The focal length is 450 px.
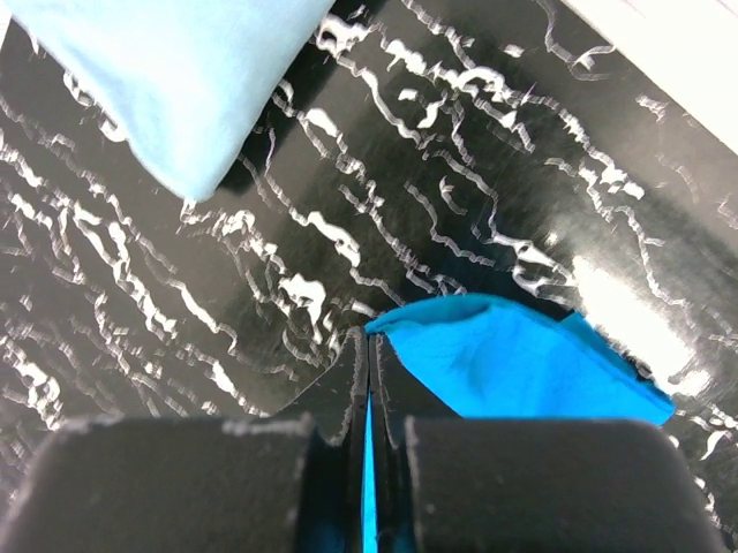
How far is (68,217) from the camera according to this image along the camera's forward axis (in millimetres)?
421

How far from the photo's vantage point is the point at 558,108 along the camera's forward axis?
0.271 m

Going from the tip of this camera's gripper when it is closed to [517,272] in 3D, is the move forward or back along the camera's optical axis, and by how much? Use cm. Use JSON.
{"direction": "forward", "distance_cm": 15.3}

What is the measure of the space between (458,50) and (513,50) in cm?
3.4

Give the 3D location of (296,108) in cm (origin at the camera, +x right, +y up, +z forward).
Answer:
(-5.5, 12.4, 32.4)

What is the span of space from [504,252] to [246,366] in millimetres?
239

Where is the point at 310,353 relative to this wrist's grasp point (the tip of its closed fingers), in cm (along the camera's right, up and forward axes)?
(-5.0, -3.9, 22.1)

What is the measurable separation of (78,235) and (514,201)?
0.392 metres

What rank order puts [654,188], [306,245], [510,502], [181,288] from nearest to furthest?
[510,502] < [654,188] < [306,245] < [181,288]

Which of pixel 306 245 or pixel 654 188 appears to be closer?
pixel 654 188

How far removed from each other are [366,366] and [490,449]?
7.9 centimetres

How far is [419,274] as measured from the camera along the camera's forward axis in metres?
0.325

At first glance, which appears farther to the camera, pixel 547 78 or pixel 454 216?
pixel 454 216

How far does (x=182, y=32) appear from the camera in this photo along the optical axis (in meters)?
0.288

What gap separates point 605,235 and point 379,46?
19.0 centimetres

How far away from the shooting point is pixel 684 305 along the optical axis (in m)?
0.275

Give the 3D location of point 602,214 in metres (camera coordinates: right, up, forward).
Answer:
(0.141, 0.041, 0.277)

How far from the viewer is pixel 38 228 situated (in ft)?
1.436

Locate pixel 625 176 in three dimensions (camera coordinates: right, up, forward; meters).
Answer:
(0.151, 0.063, 0.268)

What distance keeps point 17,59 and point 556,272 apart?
48.4 cm

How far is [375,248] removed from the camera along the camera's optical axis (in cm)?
33.0

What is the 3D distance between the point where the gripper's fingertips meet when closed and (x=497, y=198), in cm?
18.3

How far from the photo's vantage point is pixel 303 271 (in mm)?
354

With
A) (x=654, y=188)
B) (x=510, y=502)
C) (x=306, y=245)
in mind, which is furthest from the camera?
(x=306, y=245)

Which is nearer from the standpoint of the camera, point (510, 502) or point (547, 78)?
point (510, 502)

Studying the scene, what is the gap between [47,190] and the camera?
0.422 meters

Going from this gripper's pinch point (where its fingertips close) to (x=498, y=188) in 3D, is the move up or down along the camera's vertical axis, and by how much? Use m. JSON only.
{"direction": "up", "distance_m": 0.080}
